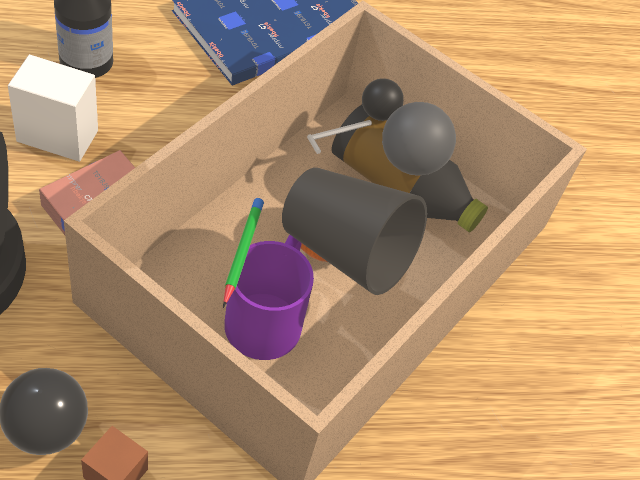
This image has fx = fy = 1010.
Input: How far is the bottle seen at x=380, y=170 from where the picture was taken? Report lengths in cm.
Output: Its depth is about 96.1 cm.
Input: Which of the box seen at x=54, y=107 or the cube seen at x=115, y=458 is the shorter distance from the camera?
Output: That's the cube.
Input: Please compare point x=346, y=4 and the ball seen at x=43, y=411 and say which is nearer to the camera.
Output: The ball seen at x=43, y=411, it seems.
Input: Work out how far point x=71, y=177 is from the camera's viewpoint. Report lengths in cm.
Output: Maybe 92.8 cm.
Input: What is the depth value of point x=70, y=65? Report lengths in cm.
Output: The depth is 102.3 cm.
Input: Say the depth of point x=63, y=258. Report lengths in cm.
Output: I'd say 90.7 cm.
Input: Compute the depth of point x=227, y=268 in camera coordinates. Report lengths in cm.
Output: The depth is 92.1 cm.
